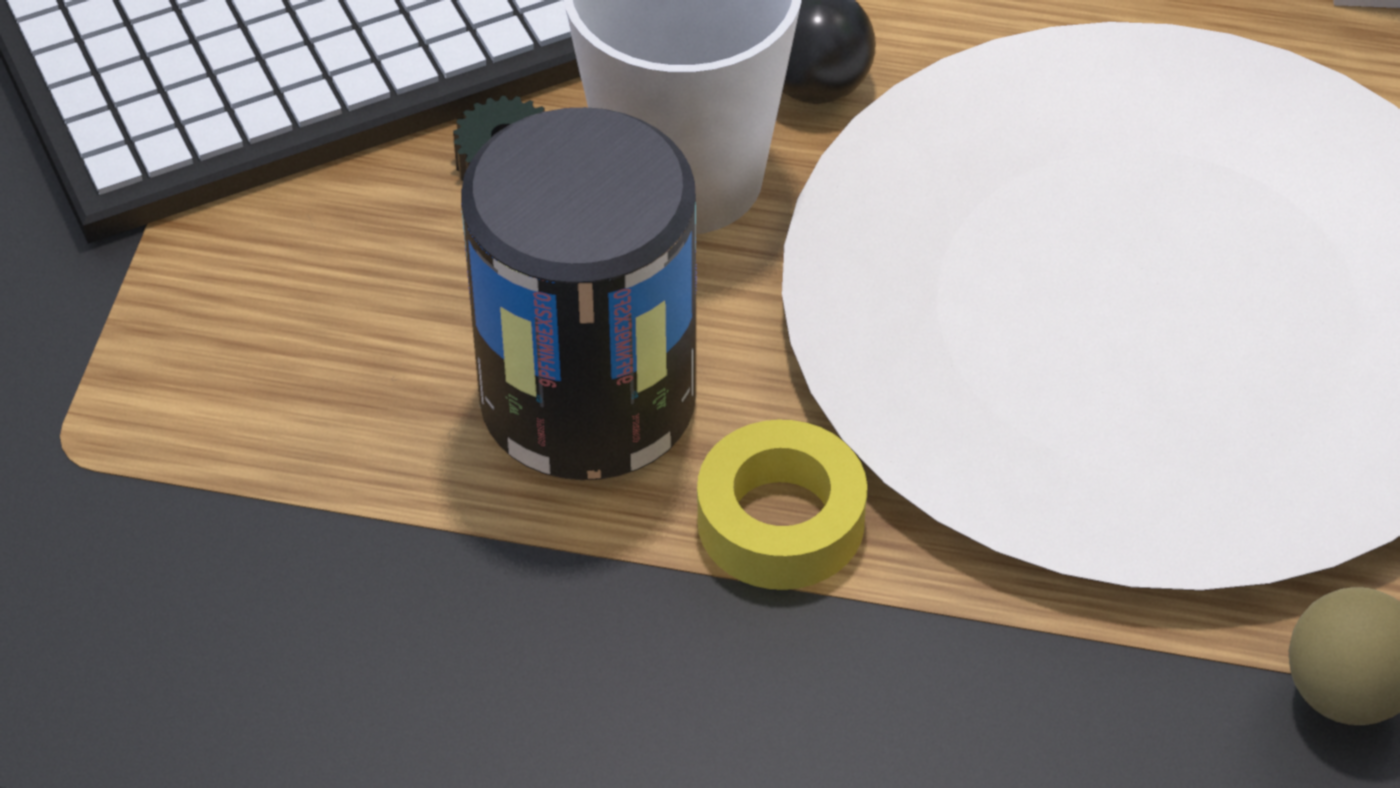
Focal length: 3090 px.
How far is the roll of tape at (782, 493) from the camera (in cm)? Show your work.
Actual size ~ 5.9 cm
Edge pixels: (782, 420), (782, 589)
Size in the image = 589 - 420 = 169 px
Depth = focal length * actual size / size in the image = 3090 * 5.9 / 169 = 107.9 cm
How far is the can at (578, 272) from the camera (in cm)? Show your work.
Actual size ~ 12.6 cm
Edge pixels: (577, 107), (580, 479)
Size in the image = sqrt((580 - 577)**2 + (479 - 107)**2) = 372 px
Depth = focal length * actual size / size in the image = 3090 * 12.6 / 372 = 104.7 cm
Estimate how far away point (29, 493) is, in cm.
103.2
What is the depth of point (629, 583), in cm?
100.9
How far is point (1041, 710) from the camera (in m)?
0.978
